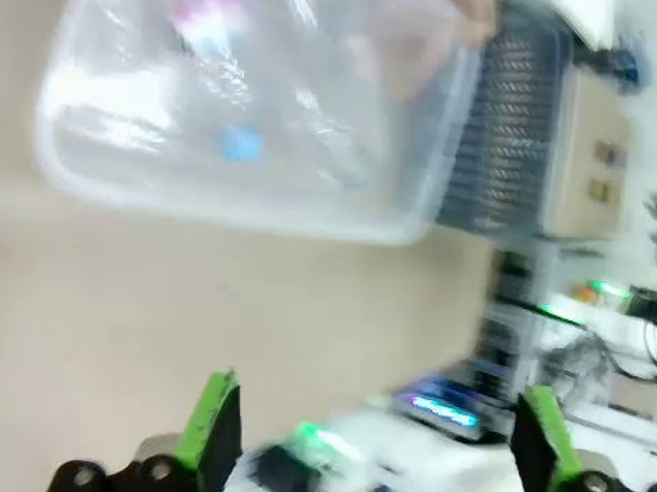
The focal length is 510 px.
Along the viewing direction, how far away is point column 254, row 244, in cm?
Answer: Roughly 51.0cm from the viewpoint.
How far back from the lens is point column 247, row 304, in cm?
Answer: Looks like 51.8cm.
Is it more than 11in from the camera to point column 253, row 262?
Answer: yes
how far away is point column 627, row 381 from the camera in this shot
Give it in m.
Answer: Approximately 2.011m.
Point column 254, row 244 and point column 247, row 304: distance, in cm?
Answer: Around 6.3cm, point to point.
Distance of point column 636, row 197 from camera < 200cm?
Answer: no
